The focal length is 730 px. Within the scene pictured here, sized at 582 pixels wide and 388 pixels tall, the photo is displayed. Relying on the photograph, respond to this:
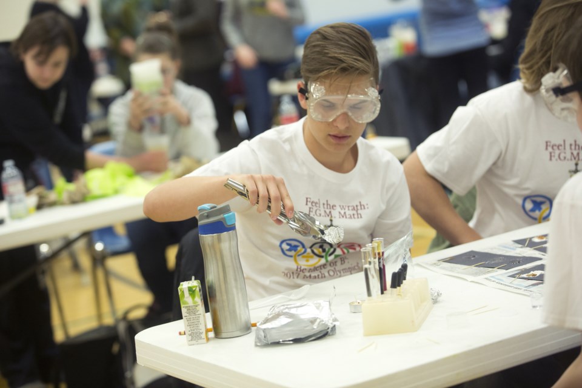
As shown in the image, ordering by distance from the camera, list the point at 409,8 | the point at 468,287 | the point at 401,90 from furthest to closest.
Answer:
the point at 409,8, the point at 401,90, the point at 468,287

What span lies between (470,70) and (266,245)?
142 inches

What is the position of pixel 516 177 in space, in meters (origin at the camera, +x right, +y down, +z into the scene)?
(0.73, -0.05, 2.38)

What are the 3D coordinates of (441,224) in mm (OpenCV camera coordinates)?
(502, 102, 2428)

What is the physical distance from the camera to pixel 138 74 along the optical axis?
147 inches

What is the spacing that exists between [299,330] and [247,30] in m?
5.42

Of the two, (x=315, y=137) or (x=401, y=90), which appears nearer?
(x=315, y=137)

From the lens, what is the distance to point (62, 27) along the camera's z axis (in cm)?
368

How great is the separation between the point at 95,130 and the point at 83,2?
2.14m

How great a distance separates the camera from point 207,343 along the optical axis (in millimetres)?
1574

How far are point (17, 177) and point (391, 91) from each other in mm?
2697

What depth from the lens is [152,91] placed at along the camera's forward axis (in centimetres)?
379

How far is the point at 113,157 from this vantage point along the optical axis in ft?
12.9

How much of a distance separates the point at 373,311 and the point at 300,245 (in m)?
0.65

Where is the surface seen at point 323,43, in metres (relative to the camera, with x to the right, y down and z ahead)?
(0.09, -0.42, 2.03)

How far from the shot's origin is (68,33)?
3727 mm

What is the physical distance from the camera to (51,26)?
364cm

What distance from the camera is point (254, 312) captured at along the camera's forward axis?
1.76 metres

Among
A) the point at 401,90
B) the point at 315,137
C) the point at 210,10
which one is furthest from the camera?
the point at 210,10

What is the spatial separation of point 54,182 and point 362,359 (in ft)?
21.3

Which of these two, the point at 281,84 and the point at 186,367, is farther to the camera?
the point at 281,84

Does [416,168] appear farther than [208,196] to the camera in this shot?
Yes

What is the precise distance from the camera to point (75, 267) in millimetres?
6172
